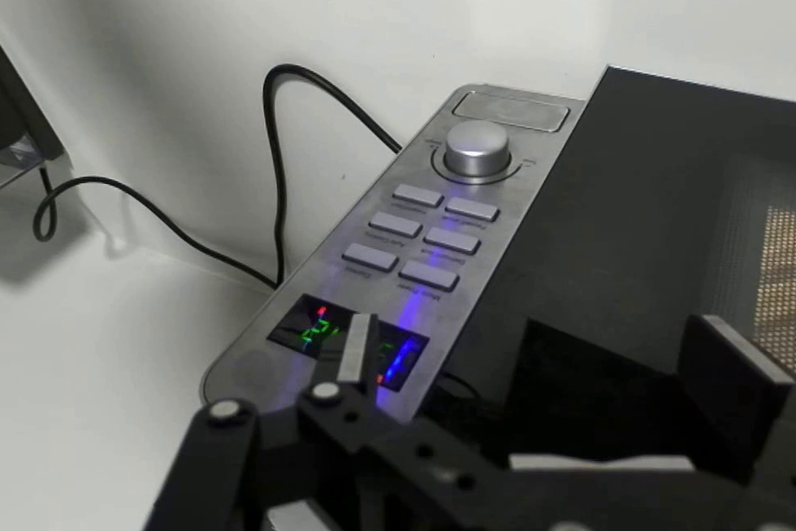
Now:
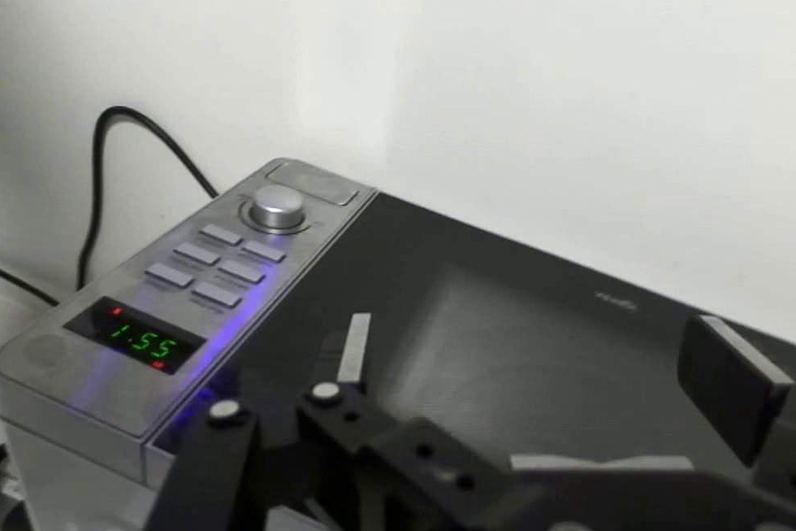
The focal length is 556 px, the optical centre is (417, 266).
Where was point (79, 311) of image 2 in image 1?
[280, 317]
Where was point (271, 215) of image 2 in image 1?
[471, 161]
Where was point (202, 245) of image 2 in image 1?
[399, 212]
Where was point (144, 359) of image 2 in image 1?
hidden
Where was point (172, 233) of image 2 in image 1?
[362, 203]
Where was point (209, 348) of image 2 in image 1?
[432, 350]
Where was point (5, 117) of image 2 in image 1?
[184, 101]
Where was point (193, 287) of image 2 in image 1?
[399, 269]
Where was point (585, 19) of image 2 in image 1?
out of view
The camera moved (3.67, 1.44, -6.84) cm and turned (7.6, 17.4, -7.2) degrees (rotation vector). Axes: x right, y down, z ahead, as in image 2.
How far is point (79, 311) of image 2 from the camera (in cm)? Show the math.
In image 1: (280, 317)
Lens distortion: small
With the camera's turn undone = (280, 317) rotated by (-7.6, -17.4, 7.2) degrees = (63, 373)
Parallax in y = 373 - 311 = 62 px
Pixels from centre = 373 - 266 = 107 px
Depth = (focal length · move down - pixels from centre · move ahead) / parallax = (556 · 1.44 - 107 · (-6.84)) / 62 = (800.64 - (-731.88)) / 62 = 1532.52 / 62 = 24.7 cm
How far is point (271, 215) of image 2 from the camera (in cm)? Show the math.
In image 1: (471, 161)
Lens distortion: small
With the camera's turn undone = (471, 161) rotated by (-7.6, -17.4, 7.2) degrees = (309, 232)
Parallax in x = 309 - 271 = 38 px
Pixels from centre = 309 - 417 = -108 px
Depth = (focal length · move right - pixels from centre · move ahead) / parallax = (556 · 3.67 - (-108) · (-6.84)) / 38 = (2040.52 - 738.72) / 38 = 1301.8 / 38 = 34.3 cm
